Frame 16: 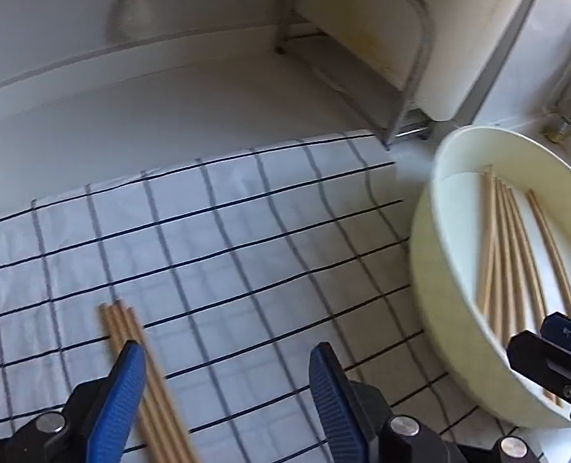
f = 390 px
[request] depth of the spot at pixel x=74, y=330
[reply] 22.9 centimetres
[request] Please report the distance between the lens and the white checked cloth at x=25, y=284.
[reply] 23.6 centimetres
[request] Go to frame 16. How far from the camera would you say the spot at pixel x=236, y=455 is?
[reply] 20.8 centimetres
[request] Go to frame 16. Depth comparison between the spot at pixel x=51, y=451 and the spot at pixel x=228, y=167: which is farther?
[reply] the spot at pixel x=228, y=167
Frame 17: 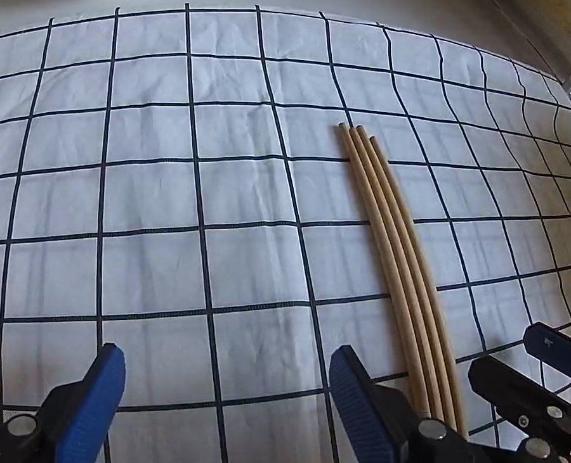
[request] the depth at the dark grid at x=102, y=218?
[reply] 16.4 centimetres
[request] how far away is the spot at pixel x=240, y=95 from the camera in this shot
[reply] 21.4 centimetres
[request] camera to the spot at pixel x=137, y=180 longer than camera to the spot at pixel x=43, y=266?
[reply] yes
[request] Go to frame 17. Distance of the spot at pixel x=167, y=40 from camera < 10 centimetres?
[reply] no
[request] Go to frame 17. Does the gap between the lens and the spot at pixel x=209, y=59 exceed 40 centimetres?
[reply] no
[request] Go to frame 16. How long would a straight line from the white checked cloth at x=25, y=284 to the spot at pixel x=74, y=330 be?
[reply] 5.6 centimetres
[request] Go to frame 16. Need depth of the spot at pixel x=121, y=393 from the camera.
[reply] 8.6 centimetres
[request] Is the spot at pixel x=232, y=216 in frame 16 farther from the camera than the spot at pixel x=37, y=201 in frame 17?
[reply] yes
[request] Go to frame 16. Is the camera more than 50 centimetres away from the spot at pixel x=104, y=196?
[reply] no
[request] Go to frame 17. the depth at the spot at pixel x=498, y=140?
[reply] 26.3 centimetres
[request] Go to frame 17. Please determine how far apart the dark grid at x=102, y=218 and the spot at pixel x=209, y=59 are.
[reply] 12.0 centimetres
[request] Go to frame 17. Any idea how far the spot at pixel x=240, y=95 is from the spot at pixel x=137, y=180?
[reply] 8.0 centimetres
